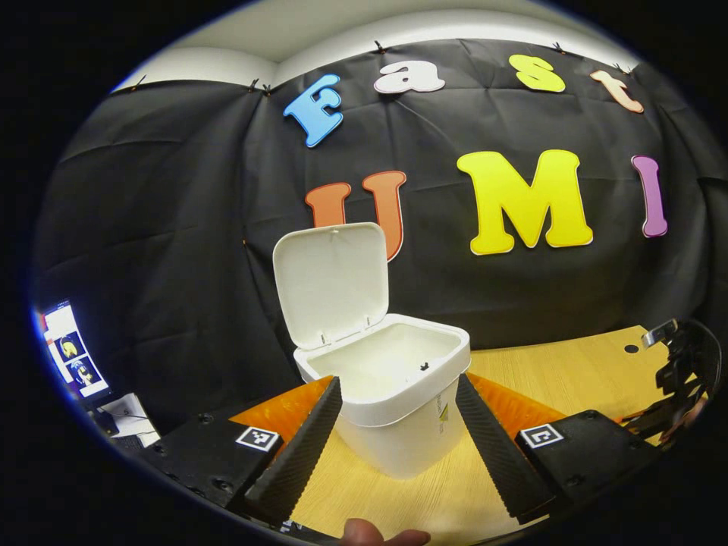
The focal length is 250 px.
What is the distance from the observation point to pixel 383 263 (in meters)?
0.407

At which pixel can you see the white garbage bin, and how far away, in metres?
[396,425], 0.207 metres

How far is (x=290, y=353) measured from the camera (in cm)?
84.2

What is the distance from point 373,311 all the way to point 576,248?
0.544m

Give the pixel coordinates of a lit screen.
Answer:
[70, 353]

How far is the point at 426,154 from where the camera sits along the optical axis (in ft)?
1.838

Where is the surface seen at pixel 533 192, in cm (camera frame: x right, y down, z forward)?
(41.3, -23.9, 46.7)

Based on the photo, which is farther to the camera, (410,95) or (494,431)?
(410,95)

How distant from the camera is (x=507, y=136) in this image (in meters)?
0.462

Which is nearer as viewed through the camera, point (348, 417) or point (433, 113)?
point (348, 417)

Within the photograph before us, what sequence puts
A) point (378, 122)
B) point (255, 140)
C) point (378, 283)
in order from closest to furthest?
point (378, 283)
point (378, 122)
point (255, 140)

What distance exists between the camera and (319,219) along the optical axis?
70.8 centimetres

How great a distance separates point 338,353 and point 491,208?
508 mm

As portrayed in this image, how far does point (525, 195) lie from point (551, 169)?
122 mm

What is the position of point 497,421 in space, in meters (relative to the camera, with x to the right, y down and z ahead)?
(0.054, 0.073, 0.074)

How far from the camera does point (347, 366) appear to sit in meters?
0.373

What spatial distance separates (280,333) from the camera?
829mm

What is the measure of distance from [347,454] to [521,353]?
0.544 meters

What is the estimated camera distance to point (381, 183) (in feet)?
2.029
